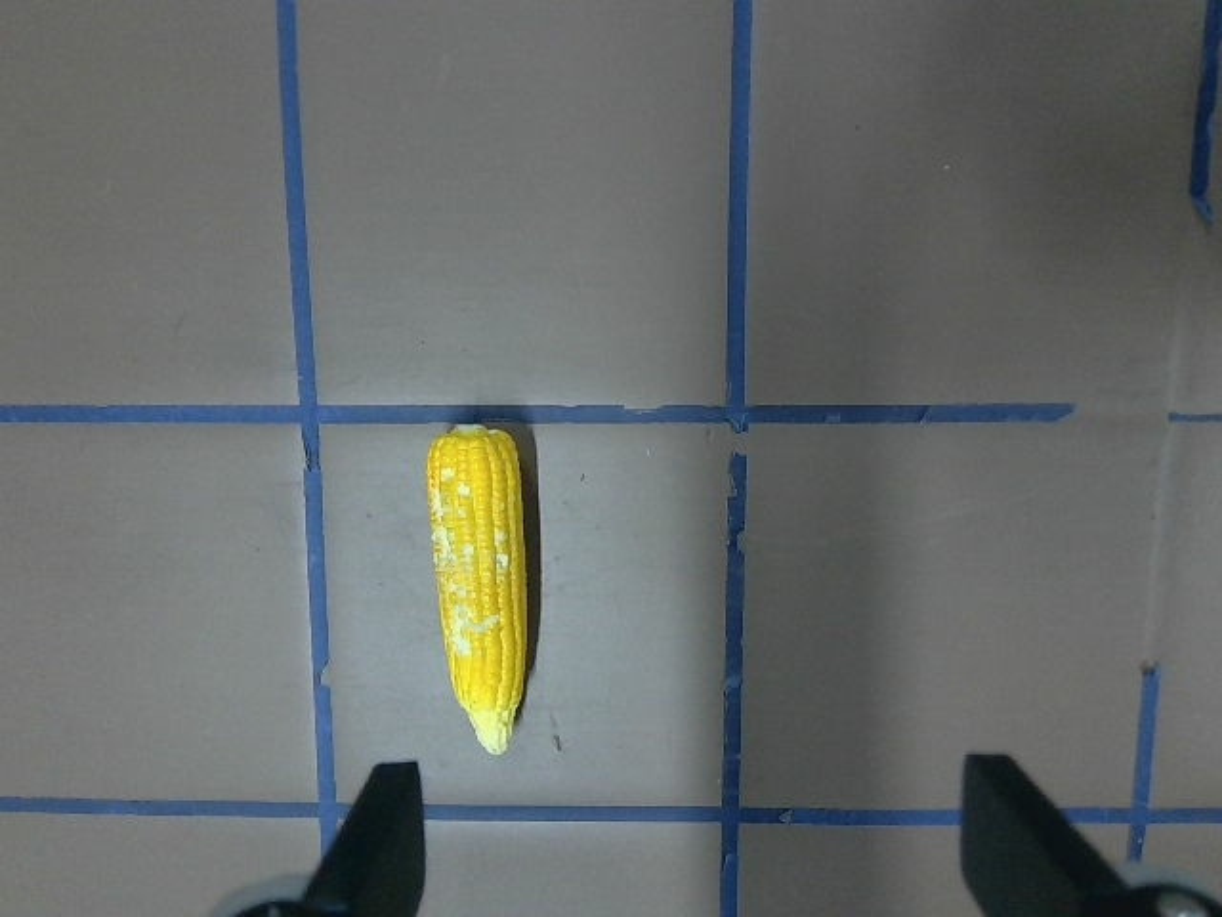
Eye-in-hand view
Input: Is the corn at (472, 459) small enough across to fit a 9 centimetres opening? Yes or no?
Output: yes
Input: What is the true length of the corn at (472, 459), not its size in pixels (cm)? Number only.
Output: 18.3
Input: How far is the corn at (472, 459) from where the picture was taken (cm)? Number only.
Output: 44.6
